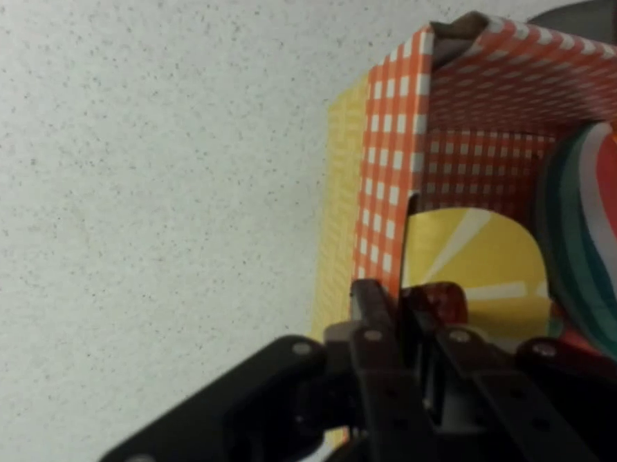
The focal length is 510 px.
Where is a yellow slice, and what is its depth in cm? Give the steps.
Position in the image: (472, 249)
Opposite edges: (408, 223), (549, 310)
Apparent size = sqrt((549 - 408)^2 + (310 - 223)^2) = 166 px
Actual size: about 5.0 cm
Distance from the camera = focal length * actual size / apparent size = 510 * 5.0 / 166 = 15.4 cm
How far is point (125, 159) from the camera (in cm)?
29.2
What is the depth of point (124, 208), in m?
0.304
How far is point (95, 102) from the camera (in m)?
0.279
